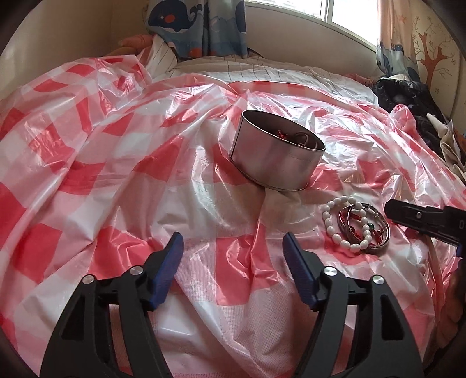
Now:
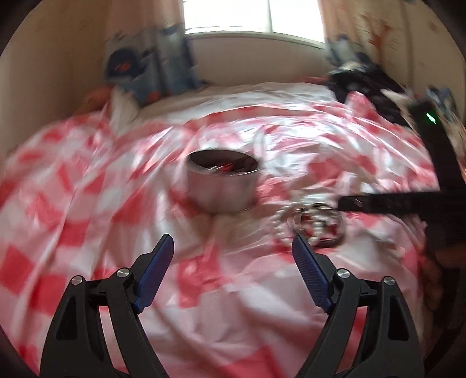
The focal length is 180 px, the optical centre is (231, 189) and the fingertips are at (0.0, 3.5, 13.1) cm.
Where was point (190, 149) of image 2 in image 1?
[237, 109]
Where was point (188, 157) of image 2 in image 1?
[240, 115]
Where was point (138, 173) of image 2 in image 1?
[173, 121]
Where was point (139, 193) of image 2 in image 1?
[174, 143]
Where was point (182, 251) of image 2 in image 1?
[224, 225]
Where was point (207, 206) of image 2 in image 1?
[255, 176]
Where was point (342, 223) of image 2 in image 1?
[386, 232]
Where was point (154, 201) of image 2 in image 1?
[191, 156]
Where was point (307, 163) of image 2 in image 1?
[357, 158]
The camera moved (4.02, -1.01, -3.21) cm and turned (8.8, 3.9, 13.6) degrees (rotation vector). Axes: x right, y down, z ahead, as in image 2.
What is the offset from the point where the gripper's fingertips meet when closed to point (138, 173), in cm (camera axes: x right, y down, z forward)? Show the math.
In image 1: (173, 121)
Lens distortion: too large to triangulate
Estimated depth ≈ 26.8 cm
Right of the camera ≈ -15.4 cm
Down from the camera ≈ -2.7 cm
Offset = (right, down, depth) - fingertips = (-15.4, -2.7, 26.8) - (0.0, 3.5, 13.1) = (-15.4, -6.2, 13.7) cm
If I closed now, would that point be between the fingertips? no
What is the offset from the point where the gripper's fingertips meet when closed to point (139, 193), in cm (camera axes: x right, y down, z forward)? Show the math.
In image 1: (174, 143)
Lens distortion: too large to triangulate
Estimated depth ≈ 20.1 cm
Right of the camera ≈ -11.4 cm
Down from the camera ≈ 0.5 cm
Offset = (right, down, depth) - fingertips = (-11.4, 0.5, 20.1) - (0.0, 3.5, 13.1) = (-11.4, -3.0, 7.0) cm
If I closed now, would that point be between the fingertips? no
